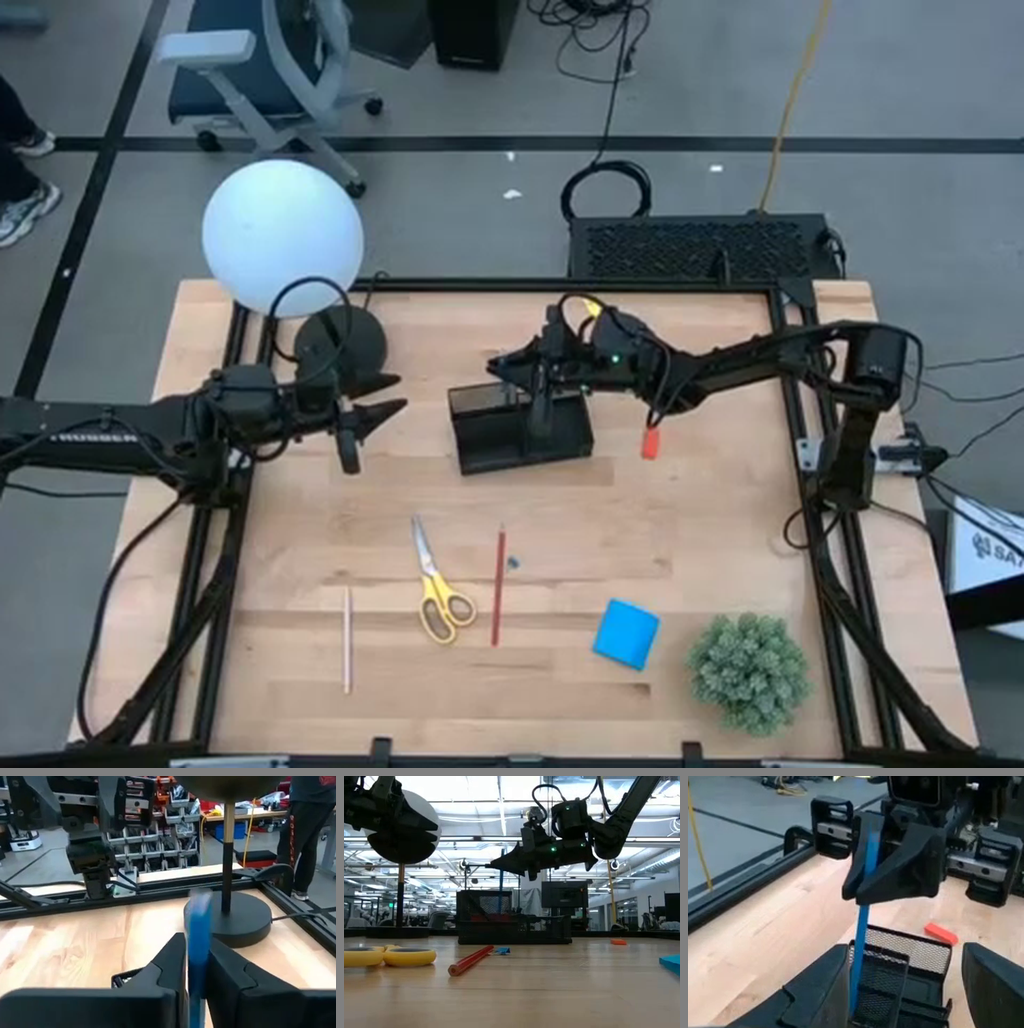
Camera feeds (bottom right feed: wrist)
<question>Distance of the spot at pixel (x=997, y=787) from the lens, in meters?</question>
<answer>0.355 m</answer>
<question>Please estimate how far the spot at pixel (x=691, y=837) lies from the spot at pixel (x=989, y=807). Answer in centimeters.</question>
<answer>268.7 cm</answer>
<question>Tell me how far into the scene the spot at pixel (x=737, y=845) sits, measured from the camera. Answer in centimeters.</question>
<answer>264.0 cm</answer>
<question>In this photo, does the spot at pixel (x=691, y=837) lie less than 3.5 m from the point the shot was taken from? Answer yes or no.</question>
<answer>yes</answer>
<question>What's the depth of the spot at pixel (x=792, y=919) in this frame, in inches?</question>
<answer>19.4 in</answer>
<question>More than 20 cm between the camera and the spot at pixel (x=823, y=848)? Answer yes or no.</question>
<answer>yes</answer>
